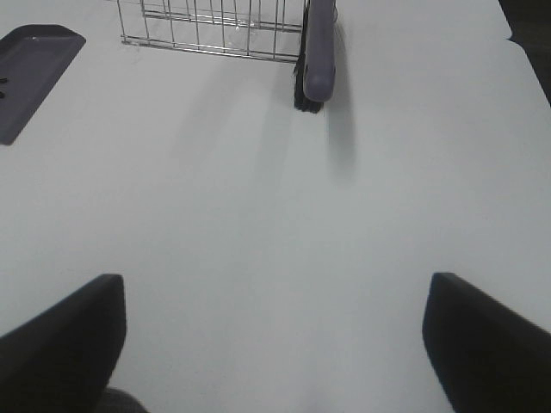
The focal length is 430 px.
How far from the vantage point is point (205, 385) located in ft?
1.09

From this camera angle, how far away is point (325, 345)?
355mm

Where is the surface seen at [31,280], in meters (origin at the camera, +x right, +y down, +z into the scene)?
(-0.214, 0.077, 0.381)

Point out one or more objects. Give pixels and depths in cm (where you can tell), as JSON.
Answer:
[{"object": "wire rack", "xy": [214, 21]}, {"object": "brush", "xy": [315, 52], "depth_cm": 39.9}]

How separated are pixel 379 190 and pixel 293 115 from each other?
15.0 centimetres

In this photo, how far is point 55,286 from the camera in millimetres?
378

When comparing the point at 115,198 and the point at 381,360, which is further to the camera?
the point at 115,198

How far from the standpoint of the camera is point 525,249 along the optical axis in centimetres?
42.5

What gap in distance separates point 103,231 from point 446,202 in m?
0.35

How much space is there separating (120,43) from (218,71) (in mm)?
154

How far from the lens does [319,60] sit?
38.5 centimetres

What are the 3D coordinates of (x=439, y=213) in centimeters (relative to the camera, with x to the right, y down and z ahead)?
(17.0, 2.3, 44.9)

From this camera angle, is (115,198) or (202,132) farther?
(202,132)

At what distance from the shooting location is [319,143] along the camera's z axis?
509mm

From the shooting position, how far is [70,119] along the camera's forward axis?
1.692 ft

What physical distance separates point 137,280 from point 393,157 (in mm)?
308

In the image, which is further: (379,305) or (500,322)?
(379,305)

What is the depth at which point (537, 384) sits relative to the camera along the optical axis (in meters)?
0.07
